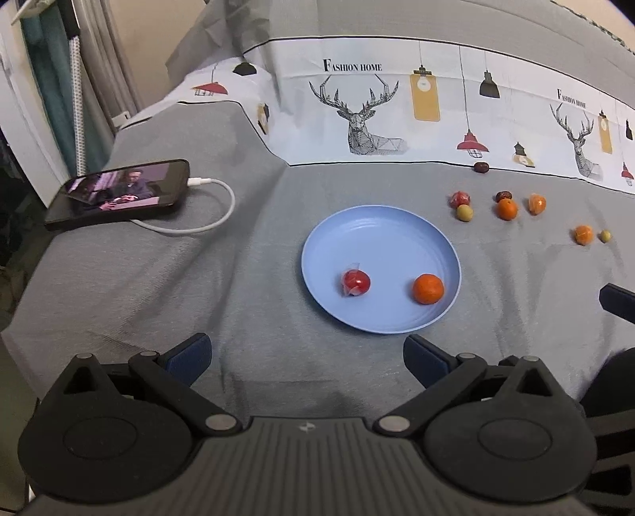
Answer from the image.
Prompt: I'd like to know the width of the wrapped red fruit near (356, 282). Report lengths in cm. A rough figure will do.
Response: 3 centimetres

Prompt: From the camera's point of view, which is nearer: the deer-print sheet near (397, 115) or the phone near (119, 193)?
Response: the phone

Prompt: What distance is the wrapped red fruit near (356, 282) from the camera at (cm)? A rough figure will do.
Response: 33 centimetres

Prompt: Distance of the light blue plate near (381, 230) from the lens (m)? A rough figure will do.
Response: 0.40 metres

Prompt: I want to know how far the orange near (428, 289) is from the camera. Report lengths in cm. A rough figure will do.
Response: 32 centimetres

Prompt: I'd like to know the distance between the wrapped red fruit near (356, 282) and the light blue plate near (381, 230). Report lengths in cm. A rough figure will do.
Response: 11 centimetres

